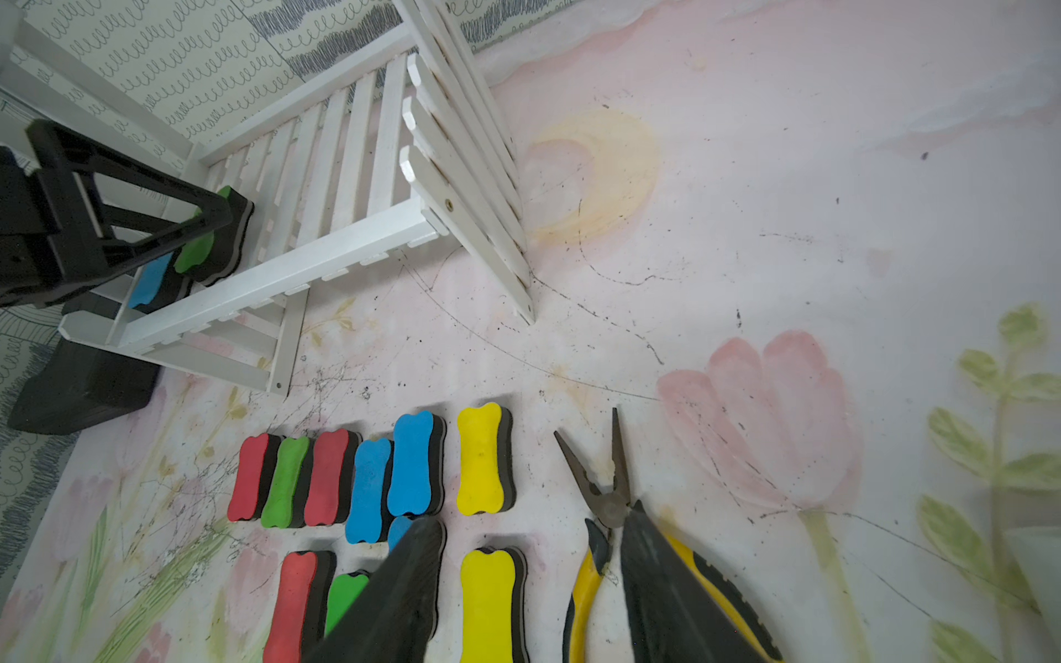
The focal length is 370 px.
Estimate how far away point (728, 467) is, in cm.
22.5
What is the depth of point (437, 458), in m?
0.292
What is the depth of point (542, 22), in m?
0.480
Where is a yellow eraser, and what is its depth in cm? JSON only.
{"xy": [488, 603], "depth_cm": 22.9}
